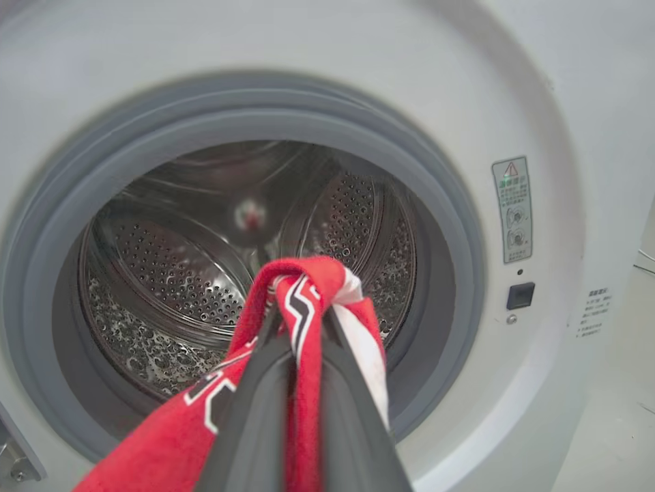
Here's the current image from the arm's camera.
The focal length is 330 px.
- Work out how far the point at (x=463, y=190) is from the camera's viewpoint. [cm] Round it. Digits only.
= 23
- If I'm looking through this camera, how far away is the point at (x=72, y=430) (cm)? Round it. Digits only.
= 21
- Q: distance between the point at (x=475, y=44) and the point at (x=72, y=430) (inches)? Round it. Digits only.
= 14
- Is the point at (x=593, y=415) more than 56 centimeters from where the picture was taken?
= Yep
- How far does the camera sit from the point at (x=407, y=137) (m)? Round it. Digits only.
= 0.20
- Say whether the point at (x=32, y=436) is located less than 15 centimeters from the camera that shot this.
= Nope
